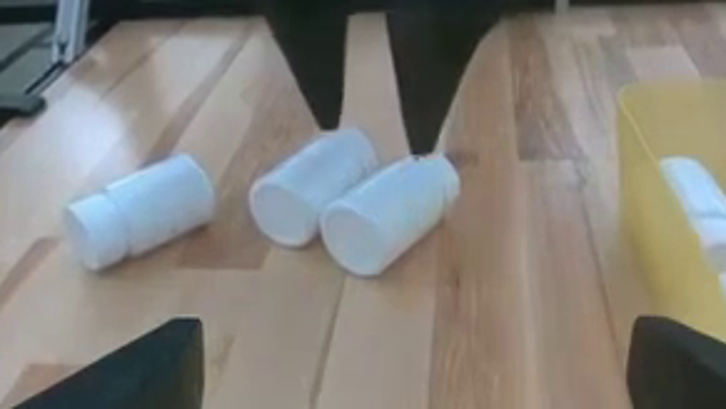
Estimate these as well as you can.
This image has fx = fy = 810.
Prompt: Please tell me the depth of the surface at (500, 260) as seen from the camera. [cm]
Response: 39.8 centimeters

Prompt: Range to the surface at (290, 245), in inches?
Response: 16.3 inches

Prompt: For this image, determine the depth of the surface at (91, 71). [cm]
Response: 65.6 centimeters

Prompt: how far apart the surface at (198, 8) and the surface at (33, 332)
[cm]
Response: 46.8 centimeters

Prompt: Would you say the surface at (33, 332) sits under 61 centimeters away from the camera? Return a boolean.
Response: True

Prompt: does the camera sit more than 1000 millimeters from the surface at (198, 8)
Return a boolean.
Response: False

